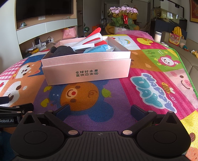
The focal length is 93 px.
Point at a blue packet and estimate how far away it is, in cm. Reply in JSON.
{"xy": [97, 48], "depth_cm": 19.8}
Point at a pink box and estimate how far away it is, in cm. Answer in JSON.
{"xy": [86, 70], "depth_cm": 18.9}
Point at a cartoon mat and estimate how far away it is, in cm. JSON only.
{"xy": [154, 76], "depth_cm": 25.0}
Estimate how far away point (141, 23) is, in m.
3.325
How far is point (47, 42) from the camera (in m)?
1.516
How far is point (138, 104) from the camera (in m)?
0.156
